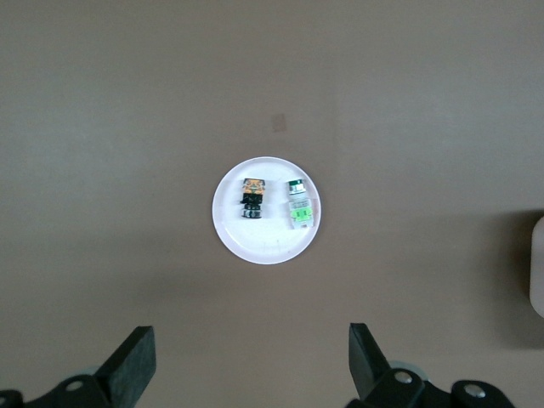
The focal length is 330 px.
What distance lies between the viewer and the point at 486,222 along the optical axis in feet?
1.89

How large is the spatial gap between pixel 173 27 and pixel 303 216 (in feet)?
1.25

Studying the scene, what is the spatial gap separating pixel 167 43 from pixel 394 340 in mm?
658

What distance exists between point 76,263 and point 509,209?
77.8cm

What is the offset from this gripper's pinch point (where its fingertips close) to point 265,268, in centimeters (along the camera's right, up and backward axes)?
(-0.6, -4.6, -42.5)

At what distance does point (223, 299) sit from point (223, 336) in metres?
0.07

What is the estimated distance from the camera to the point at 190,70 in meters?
0.55

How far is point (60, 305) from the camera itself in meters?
0.60

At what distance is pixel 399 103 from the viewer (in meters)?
0.56

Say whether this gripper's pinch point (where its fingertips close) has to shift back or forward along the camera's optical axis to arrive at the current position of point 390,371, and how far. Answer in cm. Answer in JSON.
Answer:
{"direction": "back", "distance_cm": 5.5}

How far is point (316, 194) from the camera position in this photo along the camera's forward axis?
55.6 centimetres

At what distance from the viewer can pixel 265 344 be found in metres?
0.60

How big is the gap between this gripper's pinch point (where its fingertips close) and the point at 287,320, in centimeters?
46.0

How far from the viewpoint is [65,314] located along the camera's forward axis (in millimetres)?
602

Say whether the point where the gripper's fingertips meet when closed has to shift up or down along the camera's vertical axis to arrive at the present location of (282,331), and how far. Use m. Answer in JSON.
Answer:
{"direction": "down", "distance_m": 0.164}

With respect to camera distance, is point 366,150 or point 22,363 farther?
point 22,363

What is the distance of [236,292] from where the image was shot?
0.59 meters

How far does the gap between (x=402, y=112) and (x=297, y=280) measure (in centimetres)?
34.2

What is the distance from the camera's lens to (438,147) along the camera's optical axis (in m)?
0.56

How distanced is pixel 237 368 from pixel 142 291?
22.6cm

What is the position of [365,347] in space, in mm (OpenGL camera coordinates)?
(35, -53, -125)

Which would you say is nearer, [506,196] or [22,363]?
[506,196]

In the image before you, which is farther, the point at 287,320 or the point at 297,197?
the point at 287,320

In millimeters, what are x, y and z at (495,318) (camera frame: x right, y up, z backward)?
(403, -202, -595)

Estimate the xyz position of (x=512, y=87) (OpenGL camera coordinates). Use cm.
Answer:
(40.0, 20.3, -55.0)
